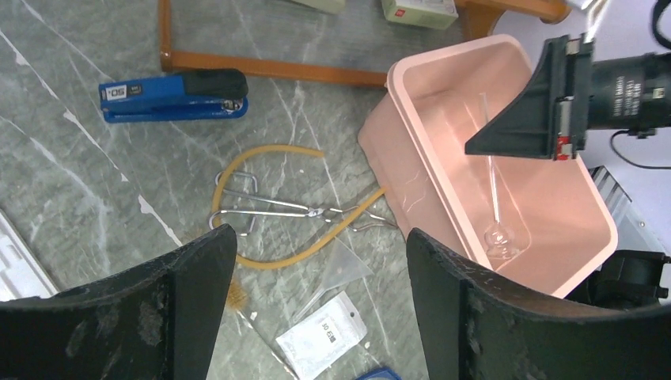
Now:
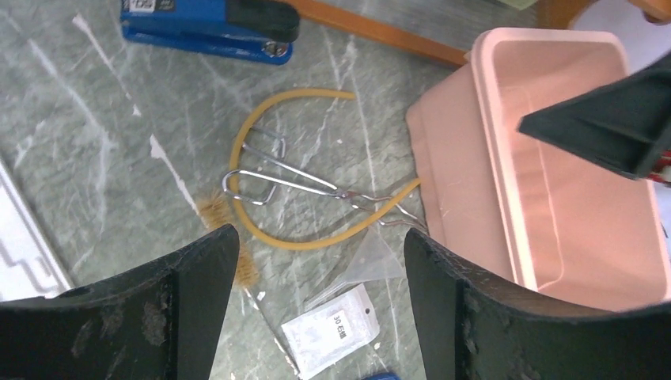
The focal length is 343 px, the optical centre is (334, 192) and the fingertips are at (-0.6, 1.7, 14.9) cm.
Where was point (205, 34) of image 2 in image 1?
[171, 105]
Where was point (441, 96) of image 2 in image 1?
[377, 118]
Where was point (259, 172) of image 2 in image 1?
[236, 209]
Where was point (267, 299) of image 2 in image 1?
[259, 318]
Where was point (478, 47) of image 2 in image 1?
[391, 77]
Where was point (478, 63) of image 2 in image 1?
[393, 90]
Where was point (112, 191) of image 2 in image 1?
[113, 247]
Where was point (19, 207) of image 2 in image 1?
[37, 272]
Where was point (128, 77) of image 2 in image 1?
[114, 152]
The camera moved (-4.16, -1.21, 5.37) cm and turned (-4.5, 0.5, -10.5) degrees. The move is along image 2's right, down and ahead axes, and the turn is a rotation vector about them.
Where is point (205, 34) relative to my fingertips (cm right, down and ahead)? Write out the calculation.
In image 1: (171, 105)
Lens distortion: small
Without the rotation = (171, 105) rotated by (4.5, -0.5, 10.5) degrees = (185, 46)
Disparity in x = 185 - 205 = -20 px
Pixels from centre = 185 - 334 = -149 px
Depth = (focal length * move right - pixels from centre * move ahead) / disparity = (343 * (-4.16) - (-149) * 5.37) / (-20) = (-1426.88 - (-800.13)) / (-20) = -626.75 / (-20) = 31.3 cm
Right of the camera ≈ -11.9 cm
Down from the camera ≈ -14.5 cm
Offset = (right, down, depth) - fingertips = (-11.9, -14.5, 31.3) - (-0.6, 1.7, 14.9) = (-11.3, -16.2, 16.4) cm
Between the fingers? no
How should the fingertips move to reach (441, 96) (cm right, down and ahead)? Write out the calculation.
In image 1: (377, 118)
Lens distortion: small
Without the rotation = (377, 118) rotated by (4.5, -0.5, 10.5) degrees = (390, 99)
Disparity in x = 390 - 441 = -51 px
Pixels from centre = 390 - 334 = 56 px
Depth = (focal length * move right - pixels from centre * move ahead) / disparity = (343 * (-4.16) - 56 * 5.37) / (-51) = (-1426.88 - 300.72) / (-51) = -1727.6 / (-51) = 33.9 cm
Right of the camera = (x - centre x) * depth / focal length = (441 - 334) * 33.9 / 343 = 10.6 cm
Down from the camera = (y - centre y) * depth / focal length = (96 - 192) * 33.9 / 343 = -9.5 cm
Offset = (right, down, depth) - fingertips = (10.6, -9.5, 33.9) - (-0.6, 1.7, 14.9) = (11.2, -11.2, 19.0) cm
Between the fingers? no
